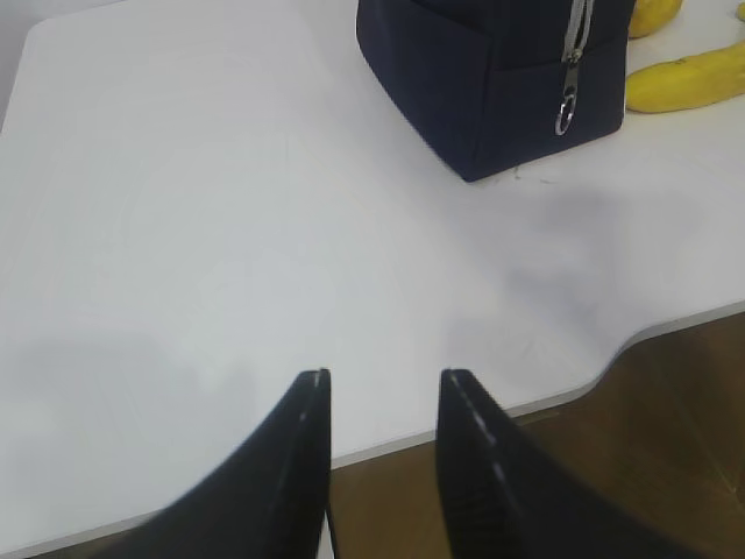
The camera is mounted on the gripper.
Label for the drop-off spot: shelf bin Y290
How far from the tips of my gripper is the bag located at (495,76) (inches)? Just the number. 11.2
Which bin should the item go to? Bin Y290
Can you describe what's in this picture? A robot or hand-held gripper's two dark fingers point toward a white table holding a dark fabric item with a zip and some yellow fruit that looks like bananas.
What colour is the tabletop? White
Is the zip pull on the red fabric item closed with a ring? The fabric item is dark navy, not red.
